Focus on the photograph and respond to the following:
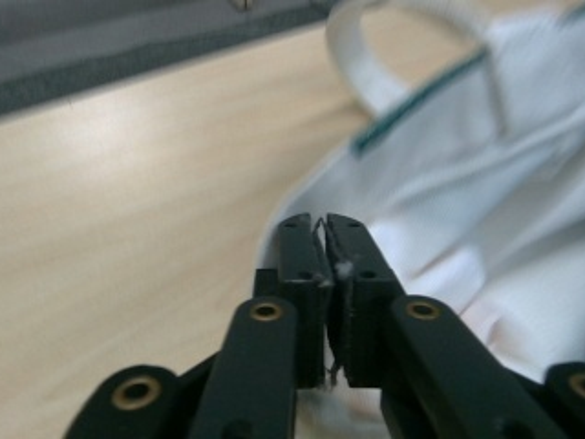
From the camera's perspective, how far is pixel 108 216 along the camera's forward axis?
194mm

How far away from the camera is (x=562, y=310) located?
149 mm

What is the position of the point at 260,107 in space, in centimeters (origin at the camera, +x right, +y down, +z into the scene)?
(-2.0, -7.0, 24.7)

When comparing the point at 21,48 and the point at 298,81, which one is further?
the point at 21,48

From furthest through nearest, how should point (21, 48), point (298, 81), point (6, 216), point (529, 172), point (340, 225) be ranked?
point (21, 48), point (298, 81), point (6, 216), point (529, 172), point (340, 225)

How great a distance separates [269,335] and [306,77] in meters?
0.232

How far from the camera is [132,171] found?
0.211m

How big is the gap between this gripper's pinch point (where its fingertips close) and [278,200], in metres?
0.096

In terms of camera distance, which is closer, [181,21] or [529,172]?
[529,172]

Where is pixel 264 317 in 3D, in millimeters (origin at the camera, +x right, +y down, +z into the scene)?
(-5, 17, 71)

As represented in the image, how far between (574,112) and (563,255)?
5.9cm

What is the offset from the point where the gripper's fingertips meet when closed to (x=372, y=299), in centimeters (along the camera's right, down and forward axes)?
(0.8, 0.8, -3.6)

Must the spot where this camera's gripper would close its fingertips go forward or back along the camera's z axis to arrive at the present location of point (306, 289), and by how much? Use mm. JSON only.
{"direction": "back", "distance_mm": 35}

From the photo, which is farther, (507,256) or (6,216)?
(6,216)

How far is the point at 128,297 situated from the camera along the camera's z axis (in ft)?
0.562

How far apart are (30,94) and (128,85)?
1.101m

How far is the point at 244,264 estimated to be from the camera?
184mm

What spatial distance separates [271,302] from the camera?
0.074 metres

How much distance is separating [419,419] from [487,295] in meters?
0.109

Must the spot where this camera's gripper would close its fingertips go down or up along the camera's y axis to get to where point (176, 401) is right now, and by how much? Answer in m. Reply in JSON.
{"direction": "down", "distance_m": 0.019}

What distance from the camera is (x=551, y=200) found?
5.53 inches

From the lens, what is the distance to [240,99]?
0.249 meters

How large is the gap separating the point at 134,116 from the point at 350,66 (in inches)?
5.10

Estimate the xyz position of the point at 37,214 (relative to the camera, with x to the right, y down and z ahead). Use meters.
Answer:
(-0.125, -0.002, 0.191)

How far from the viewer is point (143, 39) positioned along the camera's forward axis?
1293 millimetres

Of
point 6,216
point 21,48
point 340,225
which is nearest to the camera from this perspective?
point 340,225
